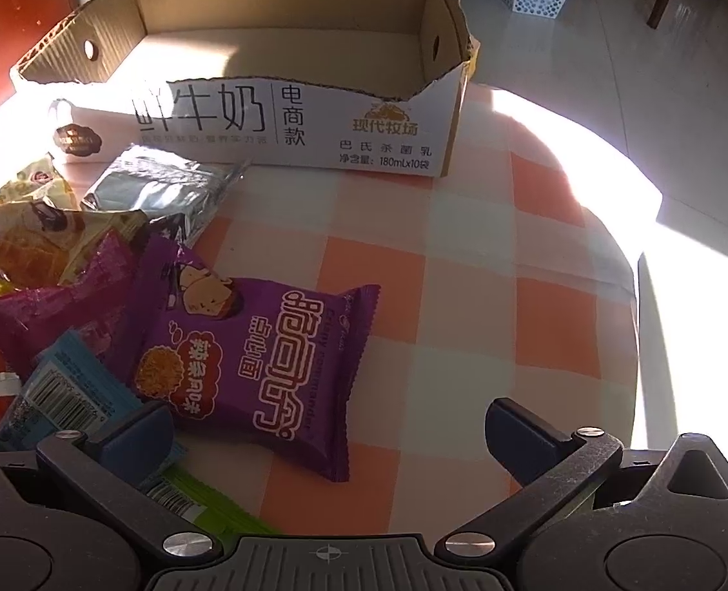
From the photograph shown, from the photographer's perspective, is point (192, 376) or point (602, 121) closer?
point (192, 376)

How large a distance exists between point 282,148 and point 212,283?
0.368 feet

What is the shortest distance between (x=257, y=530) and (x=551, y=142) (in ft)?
1.09

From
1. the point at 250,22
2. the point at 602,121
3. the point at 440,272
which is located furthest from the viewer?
the point at 602,121

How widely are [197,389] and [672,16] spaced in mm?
2465

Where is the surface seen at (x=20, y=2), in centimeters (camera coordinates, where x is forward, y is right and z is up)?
(32.0, -33.4, 29.3)

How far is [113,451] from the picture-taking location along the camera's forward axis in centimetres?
8.9

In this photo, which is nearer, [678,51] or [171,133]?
[171,133]

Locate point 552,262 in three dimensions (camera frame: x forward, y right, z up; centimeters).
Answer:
(28.2, 11.7, 2.0)

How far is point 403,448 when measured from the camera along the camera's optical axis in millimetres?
214

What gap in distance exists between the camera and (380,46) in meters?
0.38

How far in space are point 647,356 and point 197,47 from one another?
693mm

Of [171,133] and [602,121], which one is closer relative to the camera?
[171,133]

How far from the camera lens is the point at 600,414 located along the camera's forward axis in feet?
0.78

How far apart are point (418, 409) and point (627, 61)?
56.77 inches

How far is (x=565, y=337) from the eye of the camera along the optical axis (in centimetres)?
25.7

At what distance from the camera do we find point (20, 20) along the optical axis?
330mm

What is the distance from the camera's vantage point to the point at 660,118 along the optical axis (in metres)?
1.01

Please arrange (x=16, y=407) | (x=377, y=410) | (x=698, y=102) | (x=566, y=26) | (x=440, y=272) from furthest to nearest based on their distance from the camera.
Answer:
(x=566, y=26) > (x=698, y=102) > (x=440, y=272) > (x=377, y=410) > (x=16, y=407)

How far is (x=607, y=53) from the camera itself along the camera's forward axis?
1176 mm

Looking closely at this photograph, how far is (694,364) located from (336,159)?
25.96 inches

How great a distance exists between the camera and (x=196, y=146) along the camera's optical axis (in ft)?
0.92

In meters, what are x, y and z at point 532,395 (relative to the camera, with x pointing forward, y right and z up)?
(0.237, 0.088, -0.052)
